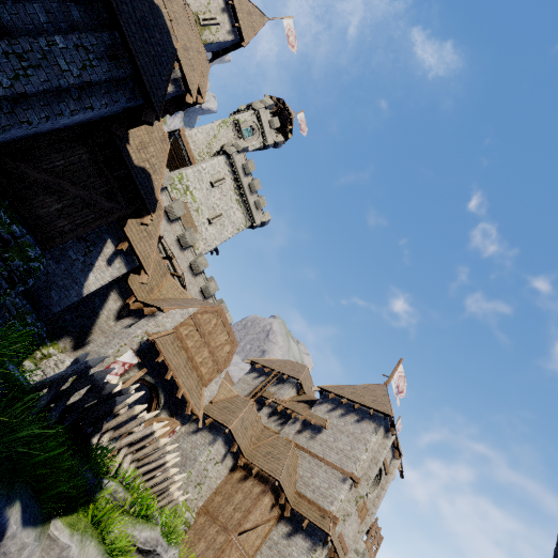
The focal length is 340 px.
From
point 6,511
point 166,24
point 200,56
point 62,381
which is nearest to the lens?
point 6,511

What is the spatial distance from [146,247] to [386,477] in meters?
24.7

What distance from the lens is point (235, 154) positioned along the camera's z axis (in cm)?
4406

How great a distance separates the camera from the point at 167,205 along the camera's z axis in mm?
32415

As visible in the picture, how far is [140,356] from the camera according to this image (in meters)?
17.2

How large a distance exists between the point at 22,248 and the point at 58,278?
4.40 meters

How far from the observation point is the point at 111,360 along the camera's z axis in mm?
15970

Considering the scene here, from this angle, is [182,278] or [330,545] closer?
[330,545]

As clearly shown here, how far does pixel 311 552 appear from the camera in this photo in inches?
786

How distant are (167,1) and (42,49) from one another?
1135 cm

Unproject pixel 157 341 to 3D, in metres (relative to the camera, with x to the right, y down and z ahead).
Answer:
(-5.78, 3.02, 16.71)

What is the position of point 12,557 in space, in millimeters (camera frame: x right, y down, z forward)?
(-4513, 4740, 6015)

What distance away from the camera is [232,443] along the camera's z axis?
73.3 ft

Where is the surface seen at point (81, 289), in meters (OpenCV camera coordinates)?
(-8.25, 0.44, 14.74)

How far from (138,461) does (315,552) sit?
14.4 m

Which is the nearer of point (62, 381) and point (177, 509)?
point (62, 381)

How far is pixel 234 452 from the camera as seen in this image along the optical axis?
2156 cm

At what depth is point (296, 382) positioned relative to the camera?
104 ft

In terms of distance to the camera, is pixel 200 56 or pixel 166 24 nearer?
pixel 166 24

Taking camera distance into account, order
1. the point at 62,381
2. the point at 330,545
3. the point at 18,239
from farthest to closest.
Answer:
1. the point at 330,545
2. the point at 18,239
3. the point at 62,381

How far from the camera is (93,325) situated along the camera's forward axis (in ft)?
59.5

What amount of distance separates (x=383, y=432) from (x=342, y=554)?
26.9ft

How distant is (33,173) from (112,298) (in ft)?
30.7
